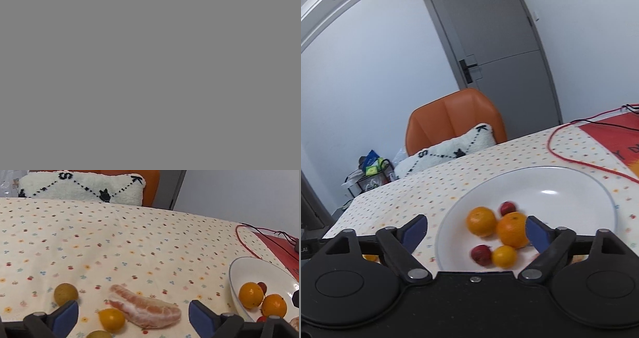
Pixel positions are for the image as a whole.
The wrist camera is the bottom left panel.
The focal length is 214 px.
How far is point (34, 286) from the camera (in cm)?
23.2
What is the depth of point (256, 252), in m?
0.466
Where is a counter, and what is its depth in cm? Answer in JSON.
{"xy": [80, 245], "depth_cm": 32.1}
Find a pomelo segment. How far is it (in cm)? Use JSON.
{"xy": [146, 310], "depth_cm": 22.3}
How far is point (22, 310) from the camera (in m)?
0.201
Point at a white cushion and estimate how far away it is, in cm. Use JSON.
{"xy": [83, 188], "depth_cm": 70.8}
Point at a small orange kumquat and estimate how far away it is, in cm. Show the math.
Pixel: (112, 320)
Edges: (100, 324), (124, 316)
Apparent size = √((124 − 100)² + (324 − 316)²) = 25 px
Physical size ≈ 2.5 cm
Depth = focal length × physical size / apparent size = 214 × 2.5 / 25 = 21.4 cm
